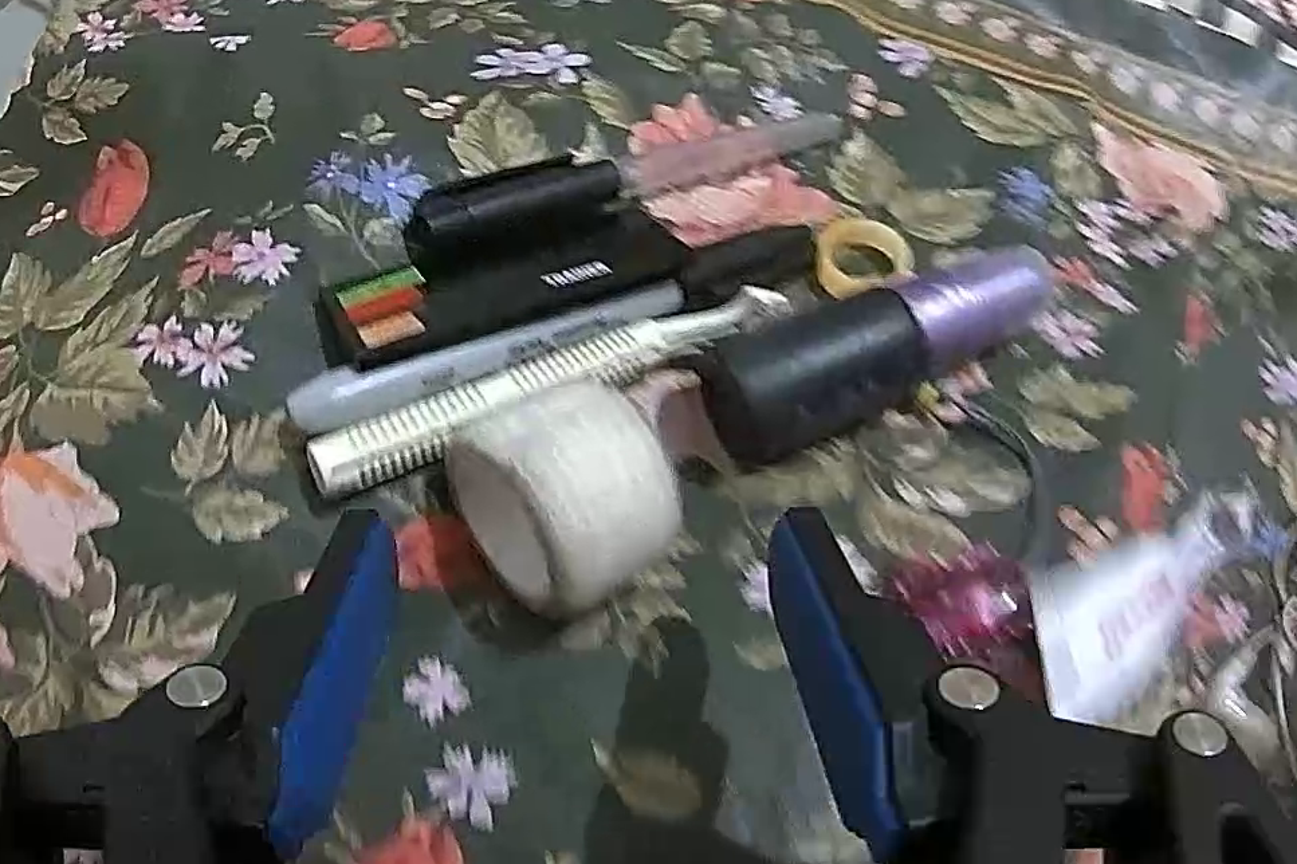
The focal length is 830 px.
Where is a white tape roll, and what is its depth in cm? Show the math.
Pixel: (561, 499)
Opposite edges: (522, 399), (619, 595)
Span in pixels = √((619 - 522)² + (595 - 399)²) = 219 px
Real span ≈ 3.5 cm
Distance from the camera = focal length × real span / span in pixels = 830 × 3.5 / 219 = 13.3 cm
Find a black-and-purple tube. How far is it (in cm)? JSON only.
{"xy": [876, 346], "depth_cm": 15.7}
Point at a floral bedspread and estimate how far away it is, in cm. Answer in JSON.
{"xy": [152, 205], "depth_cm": 18.2}
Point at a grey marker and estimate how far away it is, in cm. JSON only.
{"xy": [451, 368], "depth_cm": 14.7}
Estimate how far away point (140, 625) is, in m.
0.13
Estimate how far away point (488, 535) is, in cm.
13.8
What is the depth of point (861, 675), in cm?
7.9
